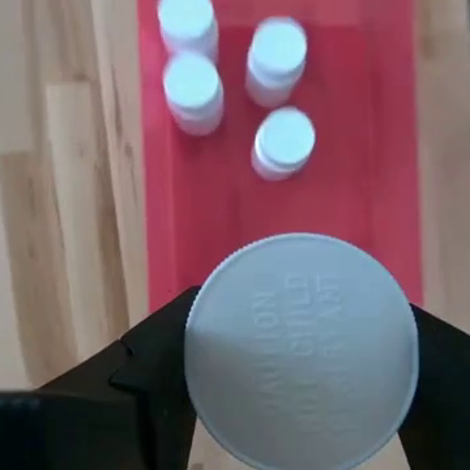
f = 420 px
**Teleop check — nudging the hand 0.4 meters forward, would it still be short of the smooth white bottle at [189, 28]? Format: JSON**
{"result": false}

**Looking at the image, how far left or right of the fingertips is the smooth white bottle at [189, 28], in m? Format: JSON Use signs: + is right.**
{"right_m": -0.05}

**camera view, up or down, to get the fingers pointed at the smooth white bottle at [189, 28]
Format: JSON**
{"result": "up"}

